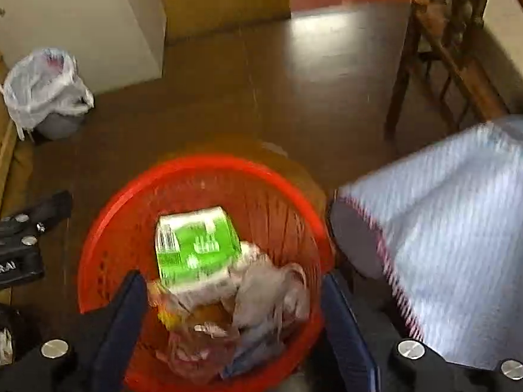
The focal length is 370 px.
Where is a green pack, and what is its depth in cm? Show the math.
Position in the image: (195, 246)
Opposite edges: (155, 254), (238, 239)
Span in pixels = sqrt((238 - 155)**2 + (254 - 239)**2) = 84 px
Real span ~ 8.4 cm
Depth = focal length * real span / span in pixels = 370 * 8.4 / 84 = 37.0 cm
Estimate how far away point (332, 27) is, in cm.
130.3
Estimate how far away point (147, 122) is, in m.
1.135
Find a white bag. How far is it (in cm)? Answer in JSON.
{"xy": [52, 70], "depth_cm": 105.6}
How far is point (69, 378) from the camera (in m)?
0.067
